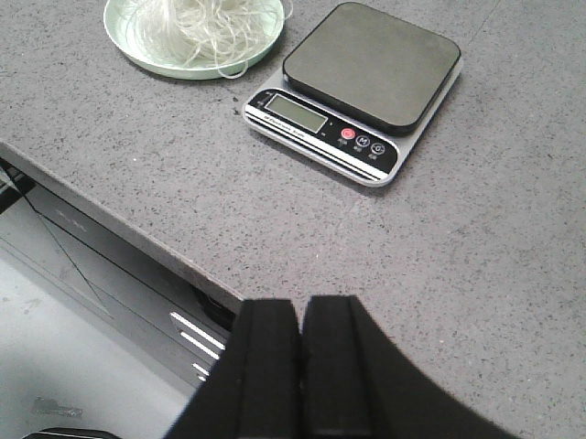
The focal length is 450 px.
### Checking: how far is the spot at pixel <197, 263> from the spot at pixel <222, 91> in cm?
18.8 centimetres

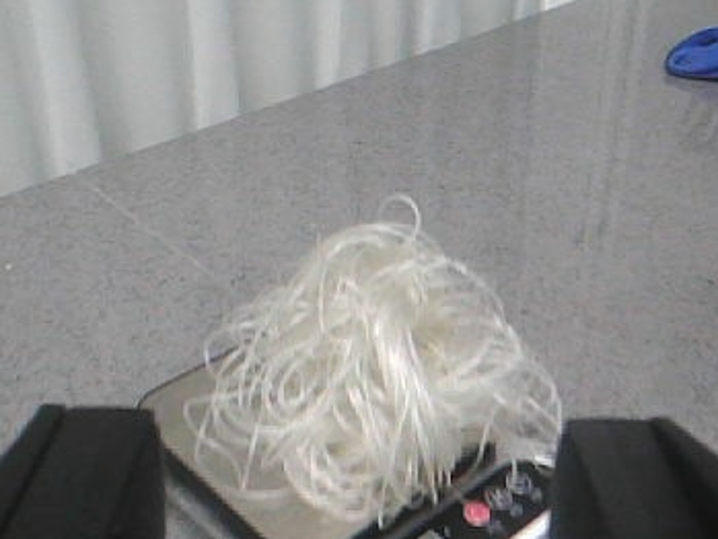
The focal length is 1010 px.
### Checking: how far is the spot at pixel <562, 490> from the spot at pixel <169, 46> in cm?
76.8 centimetres

